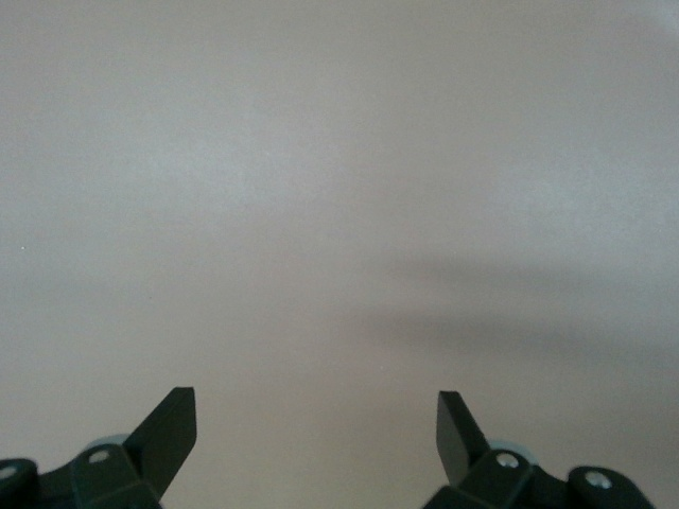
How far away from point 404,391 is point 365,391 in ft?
0.19

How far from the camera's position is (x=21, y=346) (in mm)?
614

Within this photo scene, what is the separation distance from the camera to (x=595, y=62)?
55.8cm

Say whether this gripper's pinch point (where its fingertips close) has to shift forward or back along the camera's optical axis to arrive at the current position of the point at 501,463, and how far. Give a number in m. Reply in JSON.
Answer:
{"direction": "back", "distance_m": 0.059}

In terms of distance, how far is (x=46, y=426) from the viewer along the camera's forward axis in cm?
62.7

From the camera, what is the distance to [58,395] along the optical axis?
622mm

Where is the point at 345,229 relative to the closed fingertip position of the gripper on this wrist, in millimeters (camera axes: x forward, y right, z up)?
(424, 14, 104)

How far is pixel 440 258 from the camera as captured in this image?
1.936 ft

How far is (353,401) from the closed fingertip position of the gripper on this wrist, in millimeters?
476

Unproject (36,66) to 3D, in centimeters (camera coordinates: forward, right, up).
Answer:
(57.1, -42.8, 27.0)

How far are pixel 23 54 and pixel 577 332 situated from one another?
880mm

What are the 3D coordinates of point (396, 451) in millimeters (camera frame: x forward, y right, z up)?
(622, 81, -292)

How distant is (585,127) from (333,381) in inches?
20.01

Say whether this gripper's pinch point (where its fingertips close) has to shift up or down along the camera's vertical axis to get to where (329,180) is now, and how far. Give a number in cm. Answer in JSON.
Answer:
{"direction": "up", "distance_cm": 17.3}

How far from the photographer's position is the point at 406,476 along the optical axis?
625 millimetres

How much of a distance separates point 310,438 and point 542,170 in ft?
1.70

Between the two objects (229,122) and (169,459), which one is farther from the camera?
(229,122)

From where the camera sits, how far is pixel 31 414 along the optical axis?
62.5 centimetres

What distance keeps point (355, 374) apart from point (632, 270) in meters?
0.43

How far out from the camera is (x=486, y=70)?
22.10 inches

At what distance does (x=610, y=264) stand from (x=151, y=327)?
0.68m

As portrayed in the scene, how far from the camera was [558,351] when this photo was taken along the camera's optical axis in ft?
1.97

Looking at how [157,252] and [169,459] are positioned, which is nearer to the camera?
[169,459]

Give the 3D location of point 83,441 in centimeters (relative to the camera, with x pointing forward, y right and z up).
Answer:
(62.9, -40.0, -28.2)
